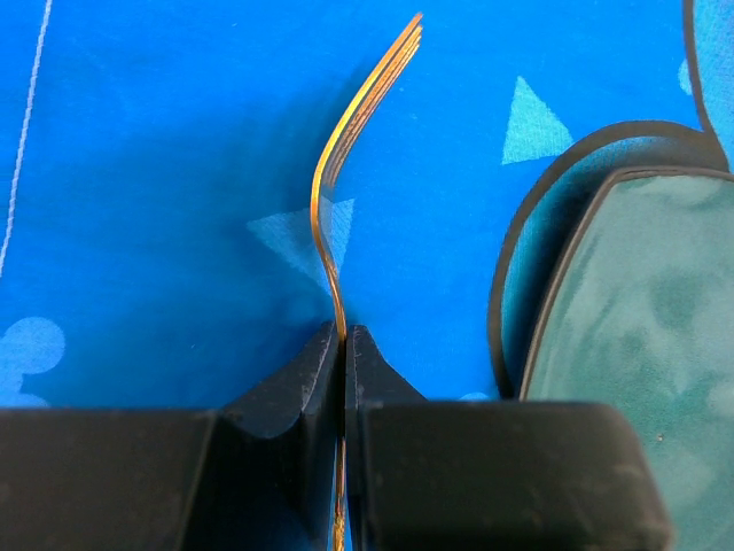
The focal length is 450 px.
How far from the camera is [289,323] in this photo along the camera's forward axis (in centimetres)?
14.3

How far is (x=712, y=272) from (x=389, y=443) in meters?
0.219

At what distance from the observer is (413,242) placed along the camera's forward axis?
153 mm

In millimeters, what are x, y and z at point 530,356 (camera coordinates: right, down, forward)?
(59, 26, 157)

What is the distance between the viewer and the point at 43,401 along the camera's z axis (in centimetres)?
12.3

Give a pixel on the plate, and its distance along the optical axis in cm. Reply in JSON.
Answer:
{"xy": [642, 346], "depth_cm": 18.4}

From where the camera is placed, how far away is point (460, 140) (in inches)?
6.05

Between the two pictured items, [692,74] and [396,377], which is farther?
[692,74]

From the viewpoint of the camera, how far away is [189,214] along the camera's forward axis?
0.129 m

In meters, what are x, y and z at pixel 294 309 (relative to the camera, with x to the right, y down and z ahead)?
(-0.022, 0.008, 0.143)

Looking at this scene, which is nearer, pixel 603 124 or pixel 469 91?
pixel 469 91

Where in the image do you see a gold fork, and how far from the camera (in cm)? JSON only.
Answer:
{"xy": [341, 150], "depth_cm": 14.1}

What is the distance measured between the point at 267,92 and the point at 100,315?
0.080 meters

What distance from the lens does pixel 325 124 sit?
138 millimetres

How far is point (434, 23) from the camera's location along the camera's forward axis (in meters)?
0.145

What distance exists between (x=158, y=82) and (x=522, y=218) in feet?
0.418

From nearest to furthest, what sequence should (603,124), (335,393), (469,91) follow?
(335,393) → (469,91) → (603,124)

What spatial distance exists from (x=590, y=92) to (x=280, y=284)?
13.6 cm

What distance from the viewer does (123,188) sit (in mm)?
122
